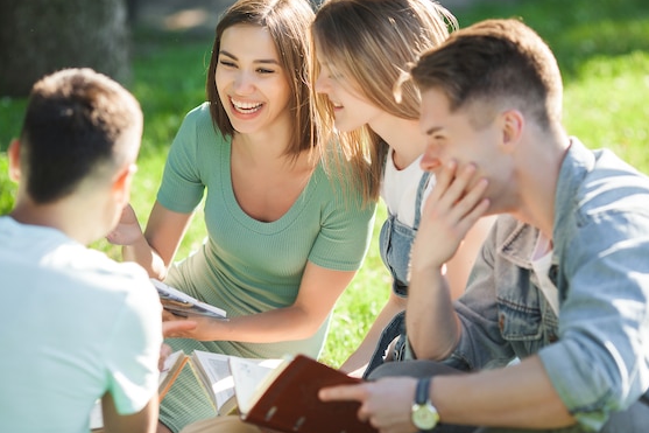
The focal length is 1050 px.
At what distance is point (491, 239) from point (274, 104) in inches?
38.9

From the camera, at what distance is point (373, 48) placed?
3.28 m

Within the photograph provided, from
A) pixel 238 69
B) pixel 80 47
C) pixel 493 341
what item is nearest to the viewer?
pixel 493 341

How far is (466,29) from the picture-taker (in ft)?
8.84

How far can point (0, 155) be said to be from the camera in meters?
6.66

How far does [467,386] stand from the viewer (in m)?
2.40

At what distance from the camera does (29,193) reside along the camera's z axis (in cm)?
243

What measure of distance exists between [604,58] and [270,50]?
20.1ft

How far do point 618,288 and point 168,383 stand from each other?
1395 mm

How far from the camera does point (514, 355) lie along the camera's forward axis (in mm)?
3105

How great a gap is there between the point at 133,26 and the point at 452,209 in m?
11.9

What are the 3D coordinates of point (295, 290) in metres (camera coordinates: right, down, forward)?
(-0.11, 0.27, 3.85)

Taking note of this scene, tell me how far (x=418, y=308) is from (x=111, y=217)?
0.89 meters

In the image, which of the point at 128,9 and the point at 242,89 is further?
the point at 128,9

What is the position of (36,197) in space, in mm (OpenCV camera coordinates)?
(-665, -43, 2426)

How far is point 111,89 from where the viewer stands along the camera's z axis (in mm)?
2500

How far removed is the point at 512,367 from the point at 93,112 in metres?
1.13

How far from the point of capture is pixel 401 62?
330 centimetres

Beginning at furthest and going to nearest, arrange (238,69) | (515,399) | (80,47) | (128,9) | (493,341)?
(128,9) > (80,47) > (238,69) > (493,341) > (515,399)

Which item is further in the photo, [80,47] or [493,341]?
[80,47]

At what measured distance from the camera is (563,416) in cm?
233

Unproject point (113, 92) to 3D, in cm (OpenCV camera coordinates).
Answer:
(-50, -29, 249)

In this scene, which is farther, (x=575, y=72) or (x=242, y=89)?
(x=575, y=72)
